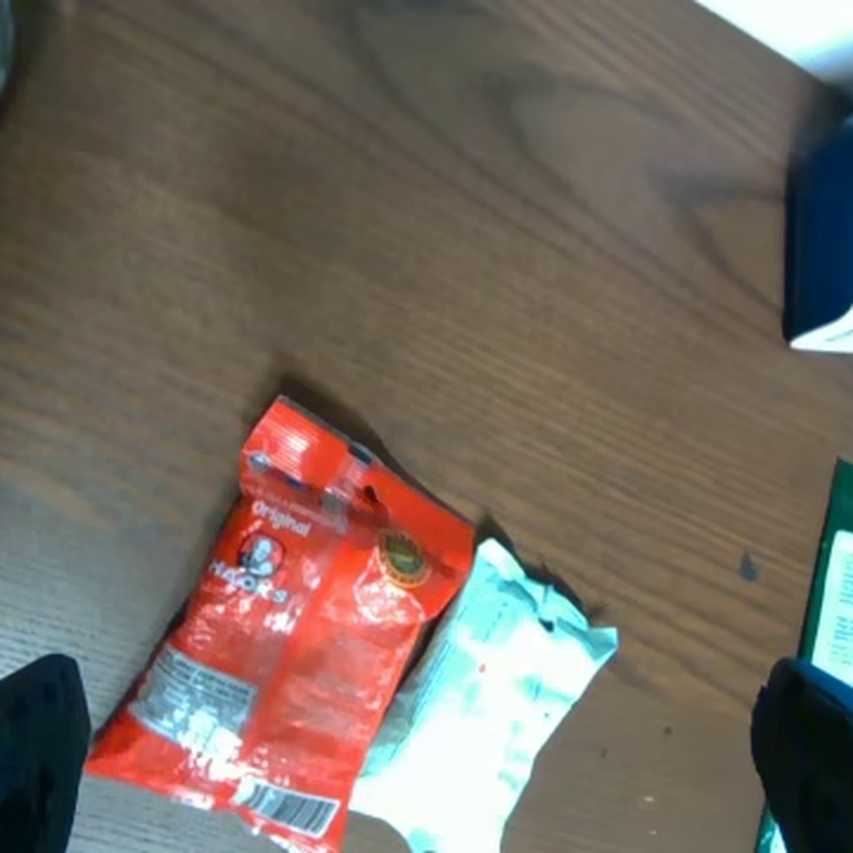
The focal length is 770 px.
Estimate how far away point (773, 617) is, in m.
0.418
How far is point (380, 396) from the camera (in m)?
0.351
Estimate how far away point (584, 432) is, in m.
0.383
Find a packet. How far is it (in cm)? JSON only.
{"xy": [238, 735], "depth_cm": 29.6}
